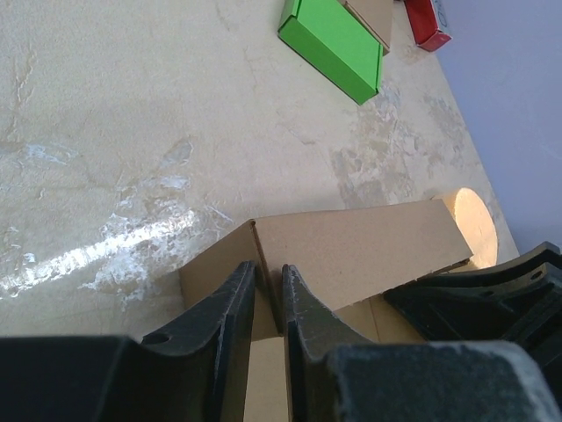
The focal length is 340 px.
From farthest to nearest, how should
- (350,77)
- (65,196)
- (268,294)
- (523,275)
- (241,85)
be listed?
(350,77) → (241,85) → (523,275) → (65,196) → (268,294)

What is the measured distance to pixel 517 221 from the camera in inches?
24.30

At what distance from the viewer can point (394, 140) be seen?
42.6cm

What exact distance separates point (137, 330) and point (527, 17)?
677 mm

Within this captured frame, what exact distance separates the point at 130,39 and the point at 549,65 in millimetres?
601

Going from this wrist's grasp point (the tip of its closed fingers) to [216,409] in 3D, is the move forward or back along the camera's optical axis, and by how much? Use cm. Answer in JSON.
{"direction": "back", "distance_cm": 8.3}

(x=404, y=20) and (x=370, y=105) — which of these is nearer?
(x=370, y=105)

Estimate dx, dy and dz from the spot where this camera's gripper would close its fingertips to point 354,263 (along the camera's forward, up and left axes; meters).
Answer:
(0.024, 0.000, -0.042)

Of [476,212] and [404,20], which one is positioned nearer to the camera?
[476,212]

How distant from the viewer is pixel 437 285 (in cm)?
27.3

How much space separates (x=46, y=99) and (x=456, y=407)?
238 mm

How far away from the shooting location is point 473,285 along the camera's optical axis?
26.2 centimetres

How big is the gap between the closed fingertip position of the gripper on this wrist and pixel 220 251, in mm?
33

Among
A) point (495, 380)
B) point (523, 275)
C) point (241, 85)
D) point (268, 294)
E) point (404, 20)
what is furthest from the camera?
point (404, 20)

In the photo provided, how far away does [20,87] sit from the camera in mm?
187

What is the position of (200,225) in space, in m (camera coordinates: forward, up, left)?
(0.233, -0.008, 0.059)

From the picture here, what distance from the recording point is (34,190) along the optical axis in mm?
179

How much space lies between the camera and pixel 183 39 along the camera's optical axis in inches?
10.39

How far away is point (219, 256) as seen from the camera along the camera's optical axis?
0.171 m

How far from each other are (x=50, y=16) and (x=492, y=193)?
0.641m

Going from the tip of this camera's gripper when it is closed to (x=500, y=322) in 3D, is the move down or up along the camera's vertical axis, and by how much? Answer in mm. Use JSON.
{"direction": "down", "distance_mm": 50}

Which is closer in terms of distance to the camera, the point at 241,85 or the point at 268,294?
the point at 268,294

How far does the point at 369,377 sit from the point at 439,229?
230mm

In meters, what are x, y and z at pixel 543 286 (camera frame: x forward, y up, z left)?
(0.205, -0.044, -0.156)

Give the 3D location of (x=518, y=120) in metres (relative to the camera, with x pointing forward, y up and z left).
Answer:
(0.571, 0.157, -0.392)

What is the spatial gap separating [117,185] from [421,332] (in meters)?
0.252

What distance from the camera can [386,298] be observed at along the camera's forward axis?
0.289 meters
